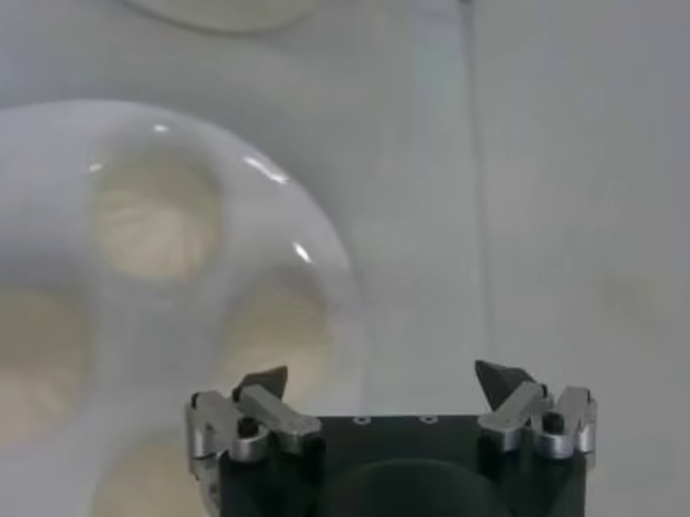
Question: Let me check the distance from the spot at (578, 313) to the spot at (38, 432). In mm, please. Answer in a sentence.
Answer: Between the spot at (578, 313) and the spot at (38, 432), the distance is 417 millimetres.

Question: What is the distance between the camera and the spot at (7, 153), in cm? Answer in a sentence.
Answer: The estimated depth of the spot at (7, 153) from the camera is 26.5 centimetres.

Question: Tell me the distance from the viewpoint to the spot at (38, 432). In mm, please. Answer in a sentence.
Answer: From the viewpoint of this photo, the spot at (38, 432) is 264 millimetres away.

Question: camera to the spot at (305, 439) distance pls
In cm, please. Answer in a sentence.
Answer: Seen from the camera, the spot at (305, 439) lies at a depth of 14.7 centimetres.

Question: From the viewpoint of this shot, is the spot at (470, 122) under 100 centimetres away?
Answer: yes

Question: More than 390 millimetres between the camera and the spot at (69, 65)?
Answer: no

